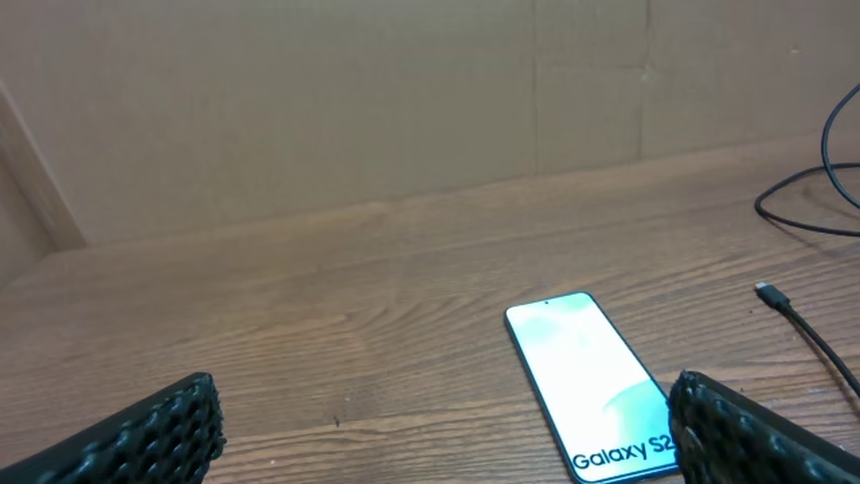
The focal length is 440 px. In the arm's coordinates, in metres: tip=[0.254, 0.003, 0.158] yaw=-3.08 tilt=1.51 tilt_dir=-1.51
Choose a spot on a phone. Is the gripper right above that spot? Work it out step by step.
Phone: pixel (601, 397)
Going straight down, the gripper lands: below the image
Offset right in the image ≈ 0.090 m
Offset up in the image ≈ 0.128 m
Image right, in the arm's axes = (cos(yaw), sin(yaw)) = (cos(-3.08), sin(-3.08)) = (-0.998, -0.062)
Image up, in the arm's axes = (-sin(yaw), cos(yaw)) = (0.062, -0.998)
Move = offset right × image right + offset up × image up = 0.090 × (-0.998, -0.062) + 0.128 × (0.062, -0.998) = (-0.082, -0.133) m
Goal = tip + move = (0.254, 0.003) + (-0.082, -0.133) = (0.172, -0.130) m
Distance to move = √((-0.082)² + (-0.133)²) = 0.156 m
Lined up (within 0.02 m)? 0.156 ≥ 0.02, so no
